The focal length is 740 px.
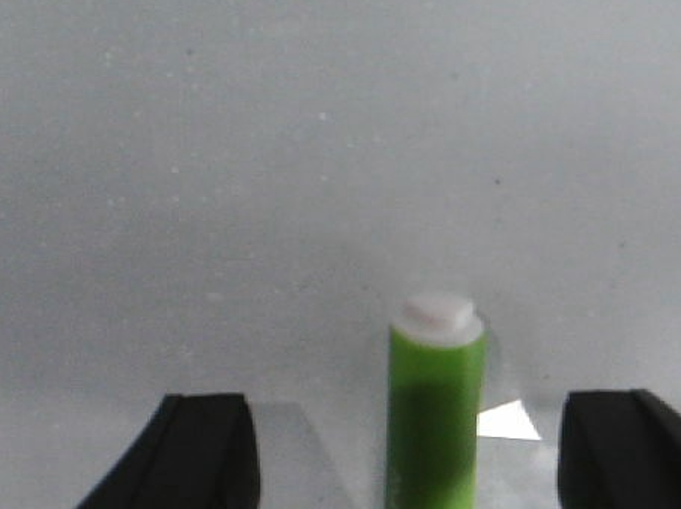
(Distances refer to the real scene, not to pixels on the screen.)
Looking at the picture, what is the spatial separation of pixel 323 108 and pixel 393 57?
0.014m

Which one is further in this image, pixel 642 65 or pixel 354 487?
pixel 354 487

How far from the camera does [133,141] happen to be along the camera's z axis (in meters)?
0.127

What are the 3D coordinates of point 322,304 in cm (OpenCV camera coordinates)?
(-0.3, 0.9, 13.1)

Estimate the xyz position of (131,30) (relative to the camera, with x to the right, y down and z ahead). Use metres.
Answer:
(-0.033, -0.036, 0.122)

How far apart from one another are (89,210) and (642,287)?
3.80 inches

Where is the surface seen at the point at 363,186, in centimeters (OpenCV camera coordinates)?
(0.4, -1.2, 12.6)

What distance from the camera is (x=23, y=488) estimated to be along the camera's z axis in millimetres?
143

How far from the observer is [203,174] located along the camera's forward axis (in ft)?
0.417

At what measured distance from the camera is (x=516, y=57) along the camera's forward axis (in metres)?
0.119

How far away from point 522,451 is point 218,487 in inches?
2.57

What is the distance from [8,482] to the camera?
143 mm

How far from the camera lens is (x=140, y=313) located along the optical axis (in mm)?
134

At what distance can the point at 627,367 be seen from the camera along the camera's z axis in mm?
131

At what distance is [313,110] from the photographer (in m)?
0.123

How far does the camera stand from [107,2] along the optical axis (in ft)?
0.398

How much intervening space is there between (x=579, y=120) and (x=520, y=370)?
4.5 cm

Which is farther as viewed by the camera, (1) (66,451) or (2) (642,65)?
(1) (66,451)

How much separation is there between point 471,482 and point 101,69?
3.70 inches

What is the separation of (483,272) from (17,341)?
83 mm
